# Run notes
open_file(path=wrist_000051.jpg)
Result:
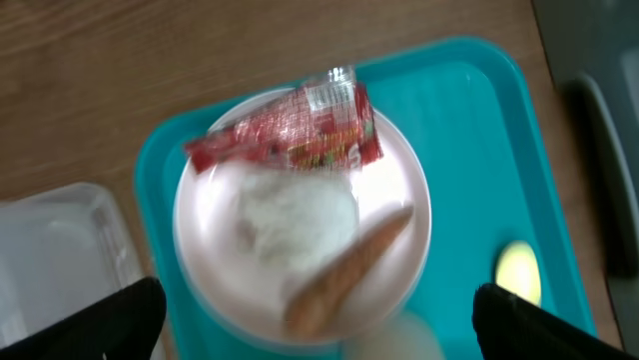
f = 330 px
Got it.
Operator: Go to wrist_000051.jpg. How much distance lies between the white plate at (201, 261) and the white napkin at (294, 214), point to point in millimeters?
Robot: 84
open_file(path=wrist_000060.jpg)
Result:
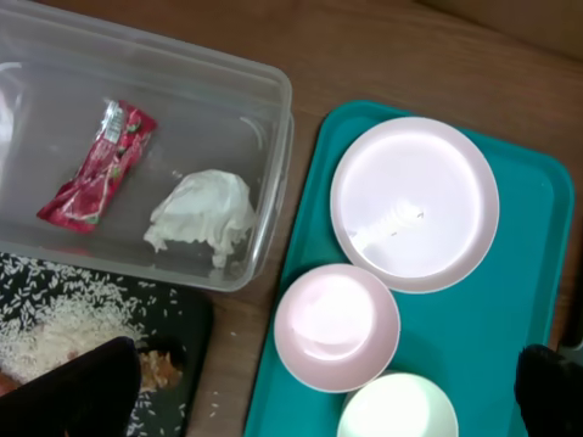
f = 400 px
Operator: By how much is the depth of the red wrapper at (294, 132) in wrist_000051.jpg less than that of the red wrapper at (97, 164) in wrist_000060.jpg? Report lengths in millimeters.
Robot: 179
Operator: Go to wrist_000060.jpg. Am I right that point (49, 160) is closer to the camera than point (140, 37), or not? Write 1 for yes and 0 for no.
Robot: 0
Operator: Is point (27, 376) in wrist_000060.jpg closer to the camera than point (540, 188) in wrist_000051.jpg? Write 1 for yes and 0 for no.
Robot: 0
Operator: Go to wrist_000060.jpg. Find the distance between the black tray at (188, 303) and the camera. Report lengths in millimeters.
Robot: 412
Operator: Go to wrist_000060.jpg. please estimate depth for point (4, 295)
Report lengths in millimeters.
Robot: 404
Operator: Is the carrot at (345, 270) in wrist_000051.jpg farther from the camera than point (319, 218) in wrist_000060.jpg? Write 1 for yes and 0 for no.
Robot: 0
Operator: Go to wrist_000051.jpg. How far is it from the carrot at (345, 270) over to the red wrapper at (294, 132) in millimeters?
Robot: 103
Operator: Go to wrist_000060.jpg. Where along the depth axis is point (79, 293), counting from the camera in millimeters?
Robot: 407
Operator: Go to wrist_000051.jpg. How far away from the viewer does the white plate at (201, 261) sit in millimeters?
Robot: 247
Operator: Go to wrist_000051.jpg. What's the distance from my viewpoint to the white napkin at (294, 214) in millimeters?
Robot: 231
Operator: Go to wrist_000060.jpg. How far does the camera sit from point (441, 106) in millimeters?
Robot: 441
